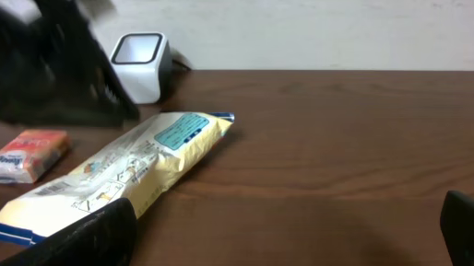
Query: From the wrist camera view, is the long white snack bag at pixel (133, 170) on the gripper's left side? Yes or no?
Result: yes
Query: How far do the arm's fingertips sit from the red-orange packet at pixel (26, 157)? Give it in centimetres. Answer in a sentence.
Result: The gap between the jaw tips and the red-orange packet at pixel (26, 157) is about 37.1 centimetres.
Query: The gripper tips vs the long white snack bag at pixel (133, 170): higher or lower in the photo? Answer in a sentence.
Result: In the photo, the gripper tips appear lower than the long white snack bag at pixel (133, 170).
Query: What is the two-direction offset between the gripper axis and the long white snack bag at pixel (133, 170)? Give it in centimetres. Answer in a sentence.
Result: It's 15.2 centimetres to the left and 10.5 centimetres down in the gripper's frame.
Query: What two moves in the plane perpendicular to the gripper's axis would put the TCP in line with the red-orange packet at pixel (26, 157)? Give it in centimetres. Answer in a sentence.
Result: It's 28.8 centimetres to the left and 11.0 centimetres down in the gripper's frame.
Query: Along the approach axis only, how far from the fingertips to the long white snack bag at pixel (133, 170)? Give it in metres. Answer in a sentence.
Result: In the gripper's forward direction, the gap from the tips to the long white snack bag at pixel (133, 170) measures 0.176 metres.
